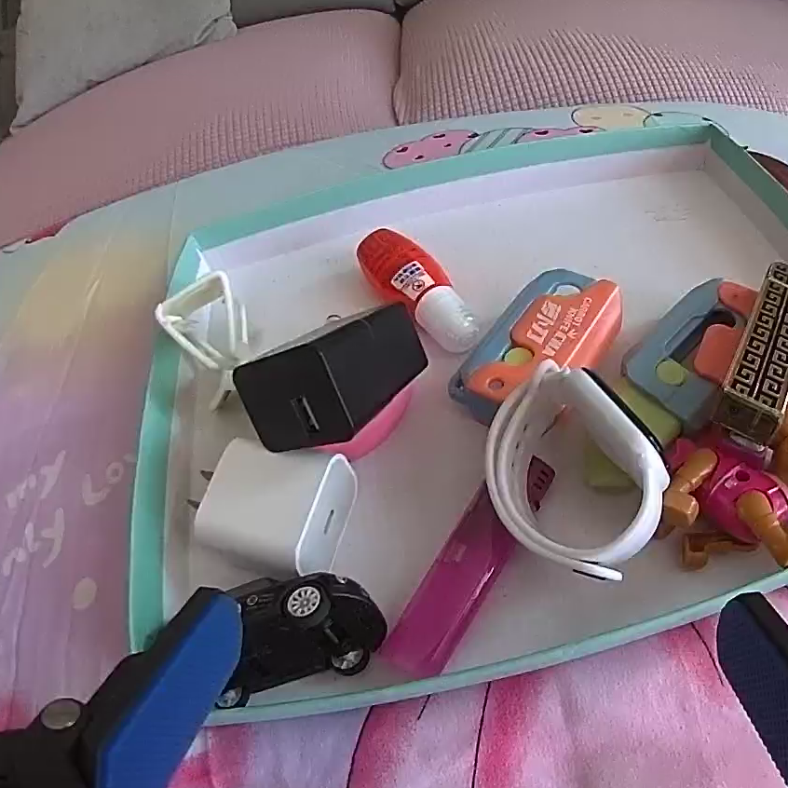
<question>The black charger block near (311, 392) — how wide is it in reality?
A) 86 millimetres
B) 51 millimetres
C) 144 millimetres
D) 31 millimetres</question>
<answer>D</answer>
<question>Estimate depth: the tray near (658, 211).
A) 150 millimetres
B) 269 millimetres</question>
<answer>B</answer>
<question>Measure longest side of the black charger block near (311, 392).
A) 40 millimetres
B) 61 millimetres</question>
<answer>B</answer>
